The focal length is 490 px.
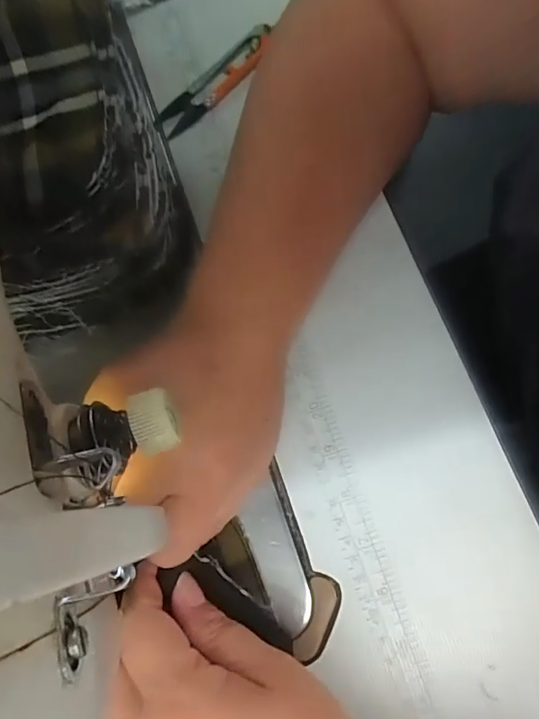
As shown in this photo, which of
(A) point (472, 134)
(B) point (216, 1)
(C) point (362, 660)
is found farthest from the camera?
(A) point (472, 134)

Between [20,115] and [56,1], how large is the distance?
2.00 inches

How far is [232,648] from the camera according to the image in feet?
0.663

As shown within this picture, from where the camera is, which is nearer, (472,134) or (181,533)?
(181,533)

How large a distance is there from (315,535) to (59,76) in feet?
0.826

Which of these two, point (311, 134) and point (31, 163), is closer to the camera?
point (31, 163)

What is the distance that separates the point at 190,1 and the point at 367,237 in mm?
224

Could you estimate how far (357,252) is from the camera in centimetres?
29.7

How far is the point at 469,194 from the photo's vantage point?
470 millimetres

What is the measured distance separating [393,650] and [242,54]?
373 mm

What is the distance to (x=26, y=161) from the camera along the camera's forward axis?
202mm

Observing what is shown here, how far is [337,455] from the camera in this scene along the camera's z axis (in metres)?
0.268

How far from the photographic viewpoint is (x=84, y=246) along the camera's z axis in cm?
21.3

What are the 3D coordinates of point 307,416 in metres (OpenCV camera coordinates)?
(0.022, 0.032, 0.276)

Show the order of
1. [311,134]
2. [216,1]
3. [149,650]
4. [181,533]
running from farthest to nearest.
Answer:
[216,1], [311,134], [181,533], [149,650]

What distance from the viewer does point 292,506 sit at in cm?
26.6

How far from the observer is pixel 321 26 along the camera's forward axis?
26.4 centimetres

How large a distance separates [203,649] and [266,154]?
27.0 cm

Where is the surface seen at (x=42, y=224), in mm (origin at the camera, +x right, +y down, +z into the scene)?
(-94, -56, 203)

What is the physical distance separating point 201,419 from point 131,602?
0.080 m

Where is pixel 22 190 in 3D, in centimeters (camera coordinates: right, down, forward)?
(-9.9, -6.8, 19.8)

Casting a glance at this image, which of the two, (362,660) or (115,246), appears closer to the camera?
(115,246)

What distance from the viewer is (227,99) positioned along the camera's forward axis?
0.336 meters
